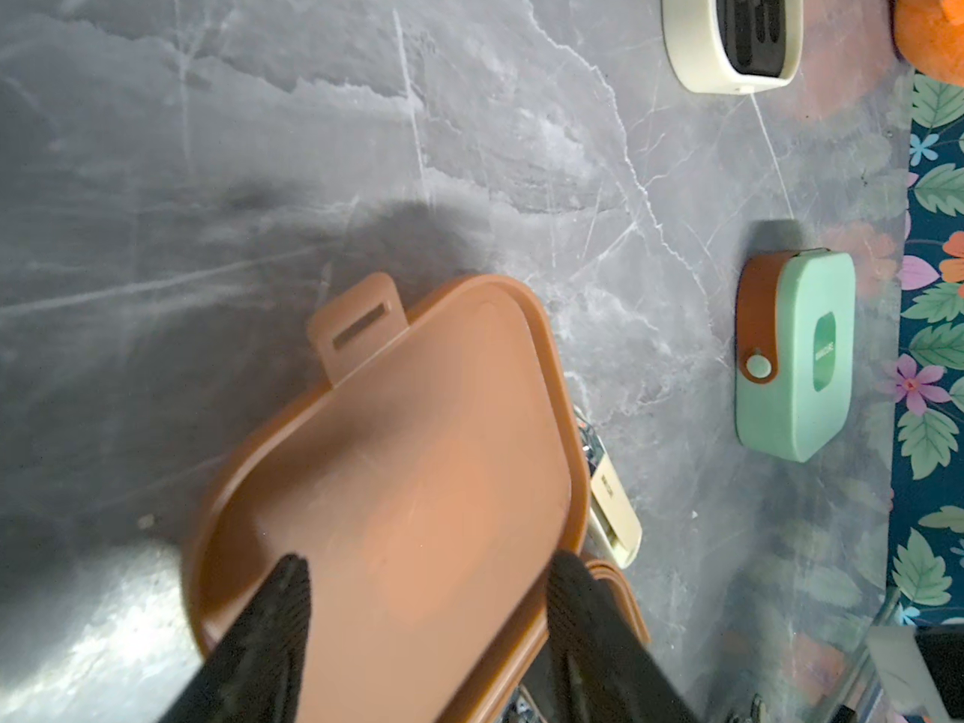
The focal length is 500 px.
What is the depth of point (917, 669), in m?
0.225
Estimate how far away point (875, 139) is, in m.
0.439
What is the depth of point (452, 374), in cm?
13.7
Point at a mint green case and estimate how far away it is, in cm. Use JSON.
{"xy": [788, 410], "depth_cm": 26.4}
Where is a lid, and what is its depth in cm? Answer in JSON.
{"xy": [414, 476], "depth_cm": 13.1}
